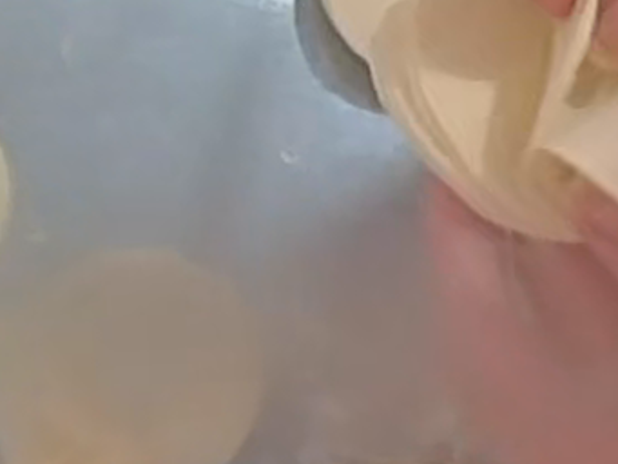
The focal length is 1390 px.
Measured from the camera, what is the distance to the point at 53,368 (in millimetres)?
559

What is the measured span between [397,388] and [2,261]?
170 millimetres

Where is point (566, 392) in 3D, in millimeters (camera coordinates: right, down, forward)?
(54, 34, 295)

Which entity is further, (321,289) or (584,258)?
(321,289)

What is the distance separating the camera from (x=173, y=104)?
0.586 m

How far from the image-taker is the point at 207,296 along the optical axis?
0.567m

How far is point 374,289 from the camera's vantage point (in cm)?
56.9

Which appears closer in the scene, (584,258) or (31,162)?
(584,258)

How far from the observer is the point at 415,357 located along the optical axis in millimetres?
567

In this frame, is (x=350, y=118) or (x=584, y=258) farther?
(x=350, y=118)

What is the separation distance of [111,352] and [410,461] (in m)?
0.128

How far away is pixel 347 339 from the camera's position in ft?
1.862

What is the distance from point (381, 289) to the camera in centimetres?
56.9

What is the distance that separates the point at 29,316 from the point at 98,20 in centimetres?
13.1

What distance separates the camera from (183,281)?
56.8cm

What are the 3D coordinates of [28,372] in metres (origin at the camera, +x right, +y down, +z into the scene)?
(-0.114, 0.057, 0.559)

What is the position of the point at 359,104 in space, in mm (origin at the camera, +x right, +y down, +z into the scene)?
(21, -53, 582)

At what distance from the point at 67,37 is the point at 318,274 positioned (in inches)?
5.85

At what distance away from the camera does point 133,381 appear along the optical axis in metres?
0.559

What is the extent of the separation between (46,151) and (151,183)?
4.7 cm

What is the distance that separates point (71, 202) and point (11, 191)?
0.084 ft
